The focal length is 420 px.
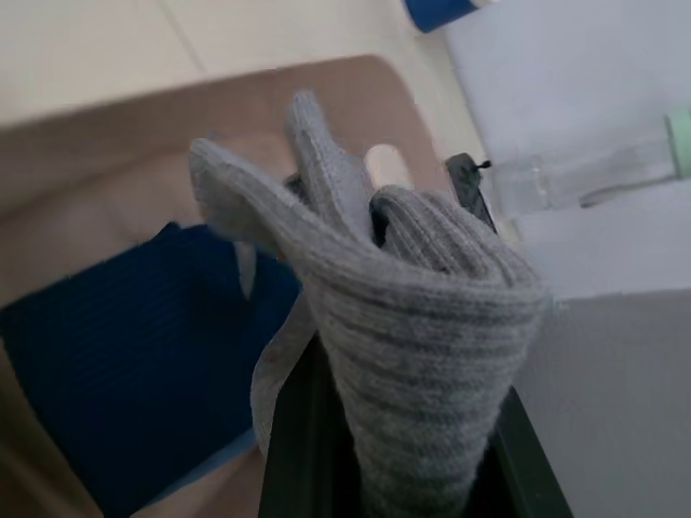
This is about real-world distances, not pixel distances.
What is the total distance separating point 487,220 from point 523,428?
0.448 m

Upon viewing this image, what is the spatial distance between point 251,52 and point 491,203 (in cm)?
37.7

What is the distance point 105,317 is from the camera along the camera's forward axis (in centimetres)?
12.1

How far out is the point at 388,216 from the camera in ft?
0.230

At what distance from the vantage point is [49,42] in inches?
7.16

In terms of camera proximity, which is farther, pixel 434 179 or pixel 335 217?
pixel 434 179

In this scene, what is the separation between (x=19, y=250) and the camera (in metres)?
0.150

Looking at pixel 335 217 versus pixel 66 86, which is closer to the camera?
pixel 335 217

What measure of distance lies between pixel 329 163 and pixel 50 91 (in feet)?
0.572

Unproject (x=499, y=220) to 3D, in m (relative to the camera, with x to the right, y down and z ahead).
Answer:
(0.205, -0.052, 0.549)

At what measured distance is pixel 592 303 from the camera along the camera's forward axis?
0.601 metres

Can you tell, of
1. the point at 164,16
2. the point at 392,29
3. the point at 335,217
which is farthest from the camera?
the point at 392,29

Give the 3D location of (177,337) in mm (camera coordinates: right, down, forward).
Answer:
(-51, 24, 130)

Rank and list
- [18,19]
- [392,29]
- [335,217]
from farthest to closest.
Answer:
[392,29] > [18,19] > [335,217]

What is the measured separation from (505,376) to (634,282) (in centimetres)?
65.0

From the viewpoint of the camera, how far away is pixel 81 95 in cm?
18.7

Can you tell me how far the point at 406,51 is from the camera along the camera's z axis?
453 millimetres

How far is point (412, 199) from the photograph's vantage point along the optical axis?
0.236 ft

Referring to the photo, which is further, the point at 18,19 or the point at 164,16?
the point at 164,16

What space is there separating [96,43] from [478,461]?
0.233 metres

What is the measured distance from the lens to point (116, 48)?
0.203m

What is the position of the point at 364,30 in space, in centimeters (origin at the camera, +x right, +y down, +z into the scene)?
(2.0, -21.7, 39.3)

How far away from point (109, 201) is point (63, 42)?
78 millimetres
